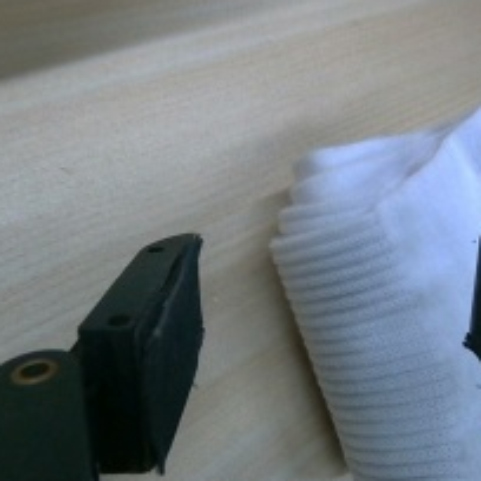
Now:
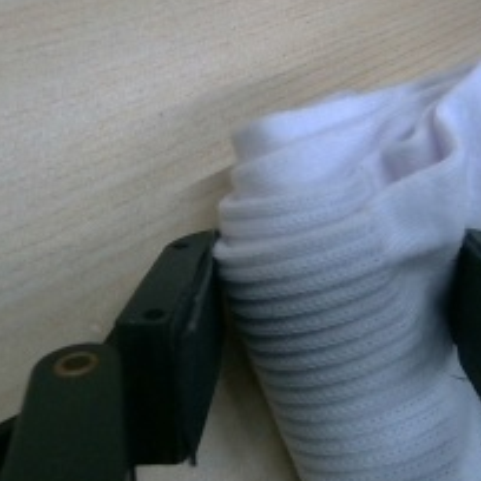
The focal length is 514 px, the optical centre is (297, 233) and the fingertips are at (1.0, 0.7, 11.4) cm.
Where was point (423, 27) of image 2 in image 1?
[445, 87]
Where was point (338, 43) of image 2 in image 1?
[381, 99]
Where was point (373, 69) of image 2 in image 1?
[408, 119]
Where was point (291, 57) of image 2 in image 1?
[348, 110]
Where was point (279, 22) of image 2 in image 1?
[338, 84]
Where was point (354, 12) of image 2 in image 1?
[393, 77]
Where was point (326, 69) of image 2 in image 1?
[373, 119]
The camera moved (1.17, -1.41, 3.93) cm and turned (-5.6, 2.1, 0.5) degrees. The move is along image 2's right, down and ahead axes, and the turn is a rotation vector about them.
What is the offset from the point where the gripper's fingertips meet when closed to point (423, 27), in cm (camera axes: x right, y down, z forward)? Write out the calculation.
In image 1: (445, 87)
Lens distortion: small
Corrected for the turn = (445, 87) rotated by (5.6, -2.1, -0.5) degrees = (428, 31)
Parallax in x = 428 - 423 = 5 px, too small to triangulate
Estimated depth ≈ 15.2 cm
Right of the camera = (x - centre x) · depth / focal length = (423 - 297) · 15.2 / 514 = 3.7 cm
Down from the camera = (y - centre y) · depth / focal length = (27 - 233) · 15.2 / 514 = -6.1 cm
From the fingertips = (right, down, depth) - fingertips = (3.7, -6.1, 15.2) - (1.0, 0.7, 11.4) = (2.7, -6.8, 3.8) cm
Between the fingers? no
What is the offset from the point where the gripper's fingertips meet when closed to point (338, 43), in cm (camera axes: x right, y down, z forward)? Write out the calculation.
In image 1: (381, 99)
Lens distortion: small
Corrected for the turn = (381, 99) rotated by (5.6, -2.1, -0.5) degrees = (363, 44)
Parallax in x = 363 - 338 = 25 px
Pixels from centre = 363 - 297 = 66 px
Depth = (focal length · move right - pixels from centre · move ahead) / parallax = (514 · 1.17 - 66 · 3.93) / 25 = (601.38 - 259.38) / 25 = 342 / 25 = 13.7 cm
Right of the camera = (x - centre x) · depth / focal length = (338 - 297) · 13.7 / 514 = 1.1 cm
Down from the camera = (y - centre y) · depth / focal length = (43 - 233) · 13.7 / 514 = -5.1 cm
From the fingertips = (right, down, depth) - fingertips = (1.1, -5.1, 13.7) - (1.0, 0.7, 11.4) = (0.1, -5.8, 2.3) cm
Between the fingers? no
